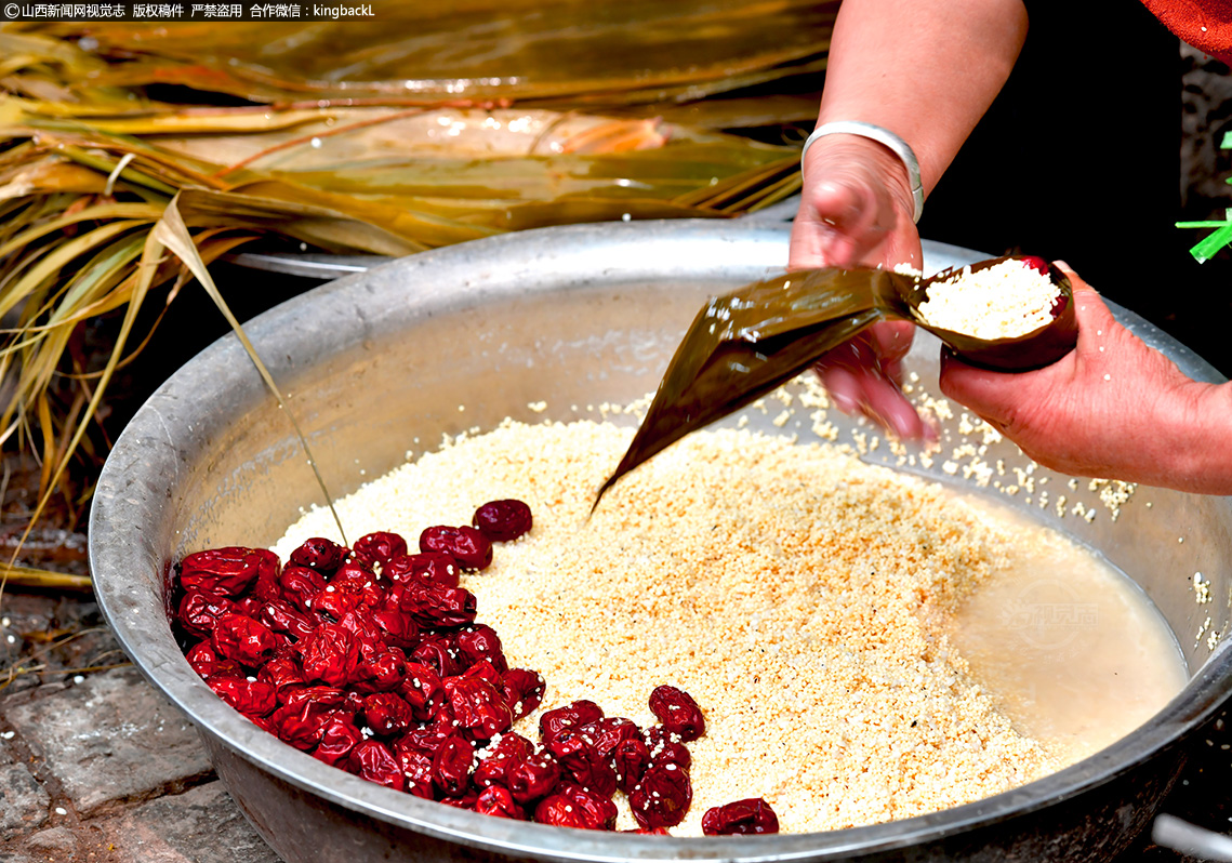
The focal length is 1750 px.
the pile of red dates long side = 12.5 inches
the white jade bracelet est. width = 2.4 inches
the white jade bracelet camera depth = 36.4 inches
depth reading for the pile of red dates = 33.8 inches
